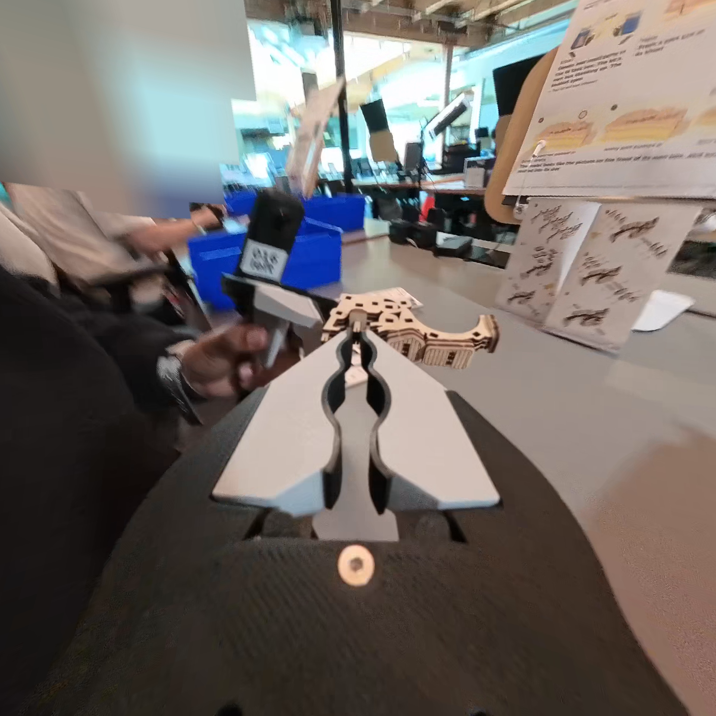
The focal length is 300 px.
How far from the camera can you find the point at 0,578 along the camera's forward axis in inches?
5.59

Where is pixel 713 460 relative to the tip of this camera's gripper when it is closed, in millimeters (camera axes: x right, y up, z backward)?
(280, -95, -84)

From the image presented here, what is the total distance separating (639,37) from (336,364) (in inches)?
22.71

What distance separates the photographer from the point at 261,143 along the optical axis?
491.4 cm

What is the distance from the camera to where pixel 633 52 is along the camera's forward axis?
363 mm

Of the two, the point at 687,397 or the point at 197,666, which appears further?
the point at 687,397

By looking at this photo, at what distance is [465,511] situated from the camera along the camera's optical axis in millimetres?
62

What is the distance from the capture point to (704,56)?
0.32 meters

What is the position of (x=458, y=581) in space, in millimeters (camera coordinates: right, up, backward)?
(16, -36, -48)

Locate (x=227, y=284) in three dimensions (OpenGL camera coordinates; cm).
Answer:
(-9.9, 5.6, -22.9)

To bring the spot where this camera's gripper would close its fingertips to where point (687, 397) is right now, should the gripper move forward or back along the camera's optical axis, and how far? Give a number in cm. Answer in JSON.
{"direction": "forward", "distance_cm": 14.3}

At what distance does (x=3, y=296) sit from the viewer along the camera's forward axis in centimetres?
20.6

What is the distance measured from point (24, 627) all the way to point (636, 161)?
639mm

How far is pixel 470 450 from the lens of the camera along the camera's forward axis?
0.245 ft

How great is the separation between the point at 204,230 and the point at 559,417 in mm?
1312

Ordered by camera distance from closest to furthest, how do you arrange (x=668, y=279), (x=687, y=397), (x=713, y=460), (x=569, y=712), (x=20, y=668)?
(x=569, y=712) → (x=20, y=668) → (x=713, y=460) → (x=687, y=397) → (x=668, y=279)

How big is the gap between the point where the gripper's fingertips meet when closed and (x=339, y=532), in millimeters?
153

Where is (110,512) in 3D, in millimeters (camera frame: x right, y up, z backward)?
(-160, -100, -195)

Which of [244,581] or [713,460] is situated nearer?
[244,581]

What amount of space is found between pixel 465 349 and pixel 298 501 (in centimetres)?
10.7

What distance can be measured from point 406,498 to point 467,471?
15mm

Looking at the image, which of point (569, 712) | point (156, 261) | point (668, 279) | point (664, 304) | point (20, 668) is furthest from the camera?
point (156, 261)

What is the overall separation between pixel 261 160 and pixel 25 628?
586.4 cm

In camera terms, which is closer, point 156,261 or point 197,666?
point 197,666

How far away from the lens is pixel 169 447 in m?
0.28

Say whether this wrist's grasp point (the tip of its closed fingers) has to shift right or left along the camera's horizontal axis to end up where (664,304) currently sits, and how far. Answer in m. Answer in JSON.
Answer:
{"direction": "right", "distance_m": 0.459}

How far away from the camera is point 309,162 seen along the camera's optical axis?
121.1cm
